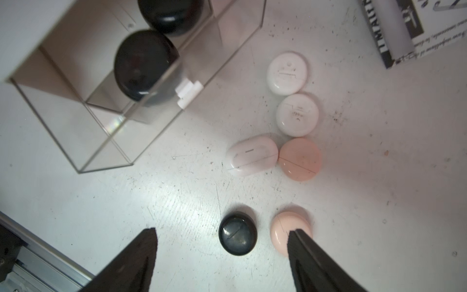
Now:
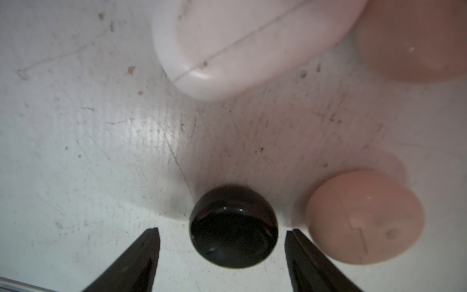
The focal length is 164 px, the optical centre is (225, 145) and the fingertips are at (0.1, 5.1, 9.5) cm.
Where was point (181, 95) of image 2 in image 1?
[227, 173]
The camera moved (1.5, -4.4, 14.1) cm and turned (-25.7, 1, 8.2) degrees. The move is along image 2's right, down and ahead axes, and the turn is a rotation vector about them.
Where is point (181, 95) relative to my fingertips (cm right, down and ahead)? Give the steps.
In image 1: (227, 173)
Lens distortion: small, but non-square pixels can throw off triangulation
Estimated depth ≈ 7.7 cm
Right of the camera = (x - centre x) · depth / focal length = (181 - 225) · 7.7 / 164 = -2.1 cm
Down from the camera = (y - centre y) · depth / focal length = (95 - 145) · 7.7 / 164 = -2.3 cm
Offset = (right, down, depth) - fingertips = (-2.1, -2.3, 7.7) - (0.1, 5.1, 9.5) = (-2.2, -7.4, -1.8) cm
Between the fingers? no
